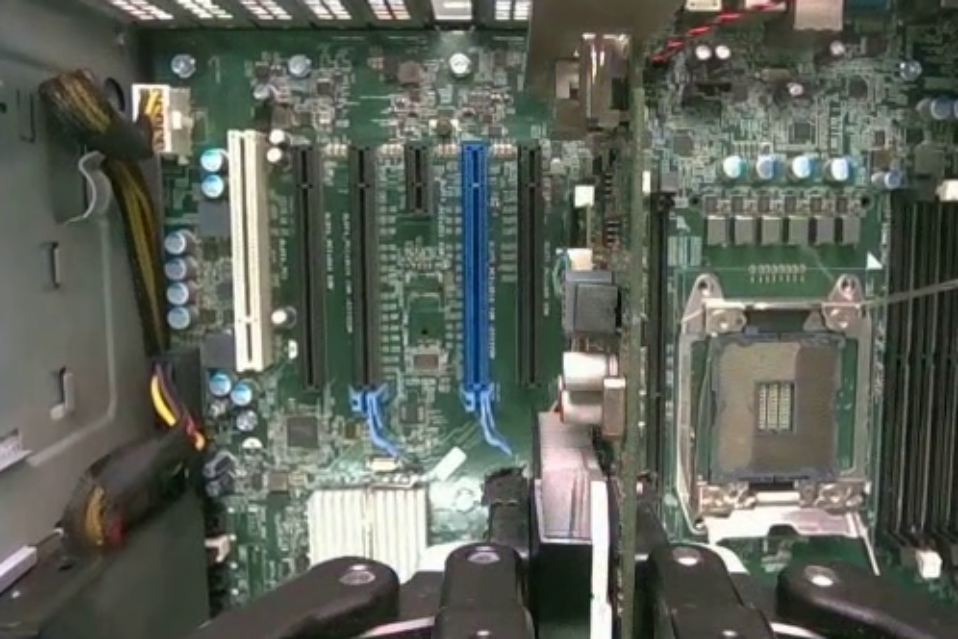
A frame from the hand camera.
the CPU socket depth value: 296 mm
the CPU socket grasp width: 78 mm
